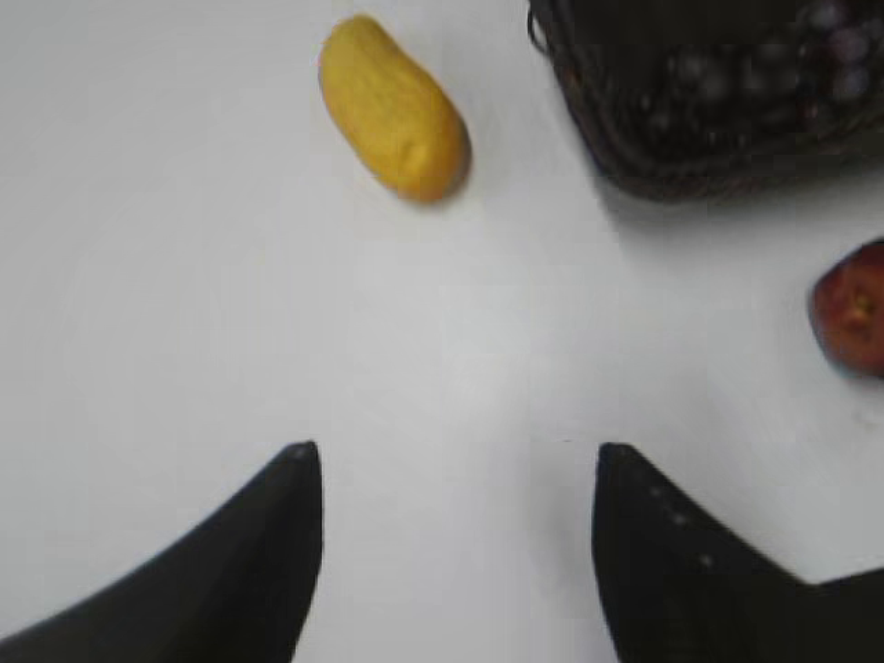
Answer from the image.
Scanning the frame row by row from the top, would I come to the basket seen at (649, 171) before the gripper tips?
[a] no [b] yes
[b]

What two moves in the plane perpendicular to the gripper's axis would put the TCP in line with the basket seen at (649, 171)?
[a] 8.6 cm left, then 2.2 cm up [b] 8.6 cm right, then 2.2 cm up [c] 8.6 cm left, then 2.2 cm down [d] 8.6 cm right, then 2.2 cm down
[b]

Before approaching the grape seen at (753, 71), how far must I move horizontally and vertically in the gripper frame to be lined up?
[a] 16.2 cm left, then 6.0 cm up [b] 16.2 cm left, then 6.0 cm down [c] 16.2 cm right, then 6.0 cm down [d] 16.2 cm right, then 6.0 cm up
[d]

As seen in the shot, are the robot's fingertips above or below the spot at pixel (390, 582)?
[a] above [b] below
[a]

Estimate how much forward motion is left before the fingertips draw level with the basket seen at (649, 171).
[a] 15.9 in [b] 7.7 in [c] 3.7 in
[b]

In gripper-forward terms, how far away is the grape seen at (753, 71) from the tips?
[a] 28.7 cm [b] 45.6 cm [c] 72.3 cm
[a]

